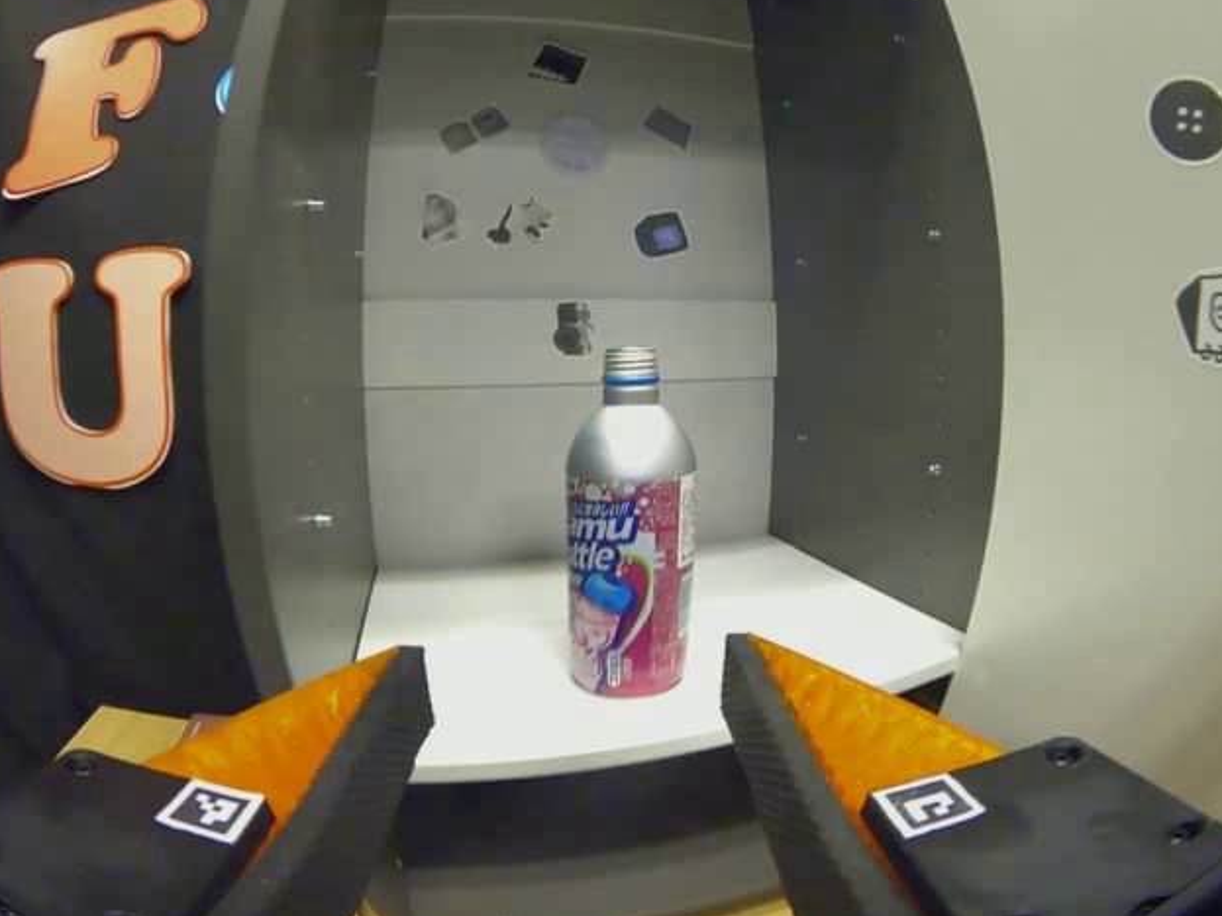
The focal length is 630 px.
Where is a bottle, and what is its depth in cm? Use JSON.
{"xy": [630, 456], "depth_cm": 27.9}
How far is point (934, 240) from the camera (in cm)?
34.3
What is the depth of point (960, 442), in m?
0.32
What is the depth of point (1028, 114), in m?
0.23
